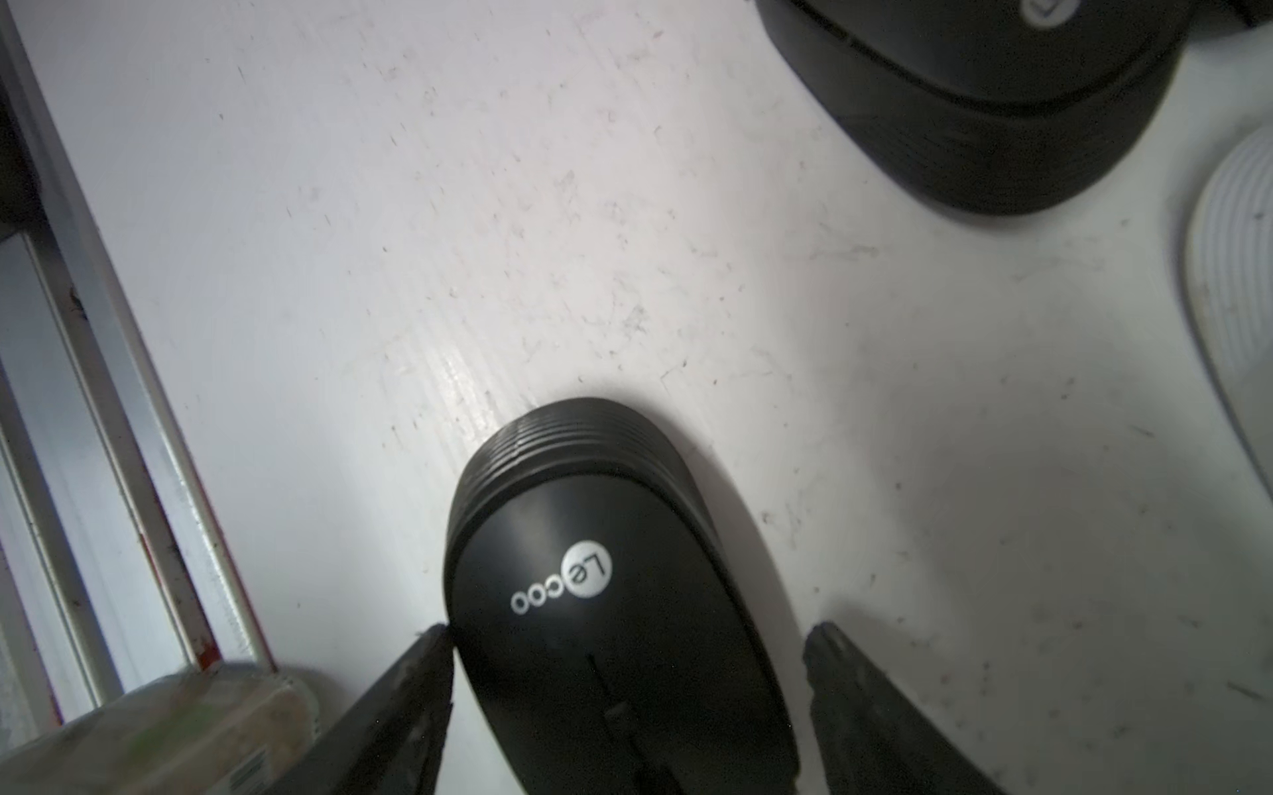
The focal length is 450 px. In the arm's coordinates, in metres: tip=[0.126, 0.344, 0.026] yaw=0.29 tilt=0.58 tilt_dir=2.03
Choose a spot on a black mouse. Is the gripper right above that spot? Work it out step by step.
Black mouse: pixel (619, 618)
Where the gripper would land: (634, 647)
Error right in the image ≈ -0.001 m
Error up in the image ≈ 0.010 m
Image right, in the arm's axes = (cos(yaw), sin(yaw)) = (cos(0.29), sin(0.29)) = (0.958, 0.286)
Image up, in the arm's axes = (-sin(yaw), cos(yaw)) = (-0.286, 0.958)
Move = error right × image right + error up × image up = -0.001 × (0.958, 0.286) + 0.010 × (-0.286, 0.958) = (-0.004, 0.009) m
Target = tip + move = (0.126, 0.344) + (-0.004, 0.009) = (0.122, 0.353) m
Length of the move = √((-0.004)² + 0.009²) = 0.010 m
Lined up (within 0.02 m)? 0.010 < 0.02, so yes
